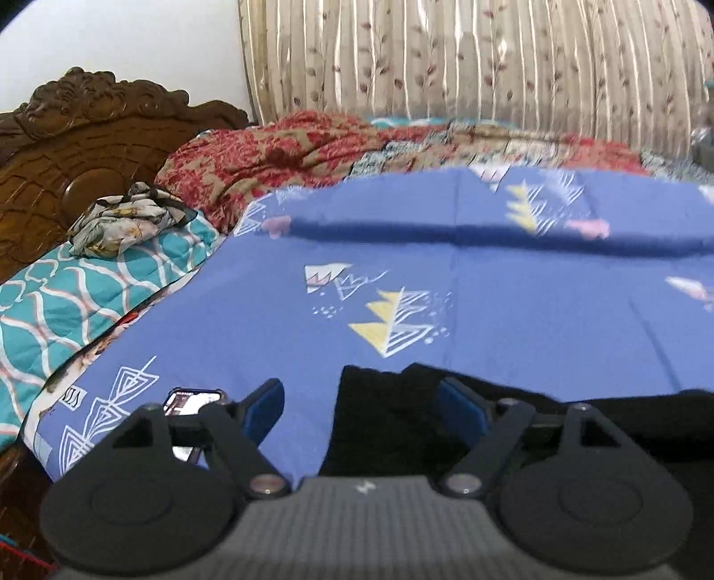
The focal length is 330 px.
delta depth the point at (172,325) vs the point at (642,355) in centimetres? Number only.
15.6
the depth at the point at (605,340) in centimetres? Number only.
29.2
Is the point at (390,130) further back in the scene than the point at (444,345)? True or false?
True.
